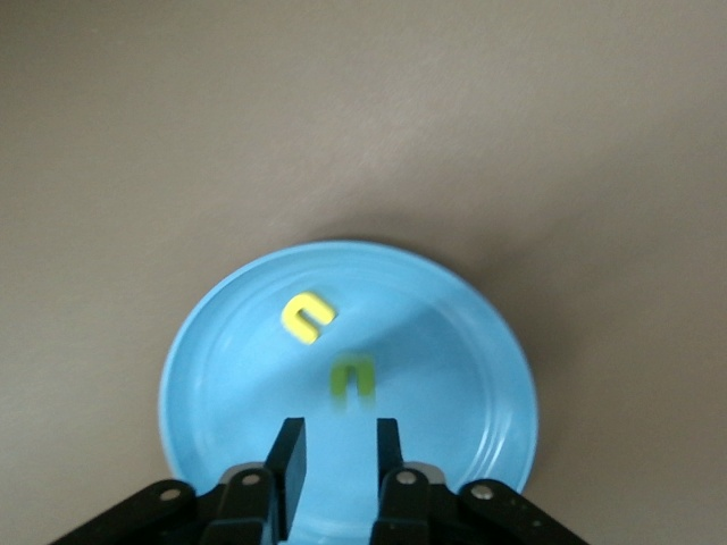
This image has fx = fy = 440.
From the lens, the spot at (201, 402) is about 9.5 inches away.
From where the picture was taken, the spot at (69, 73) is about 8.8 inches away.
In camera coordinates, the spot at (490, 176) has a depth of 8.8 inches.
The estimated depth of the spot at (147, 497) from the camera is 4.2 inches.
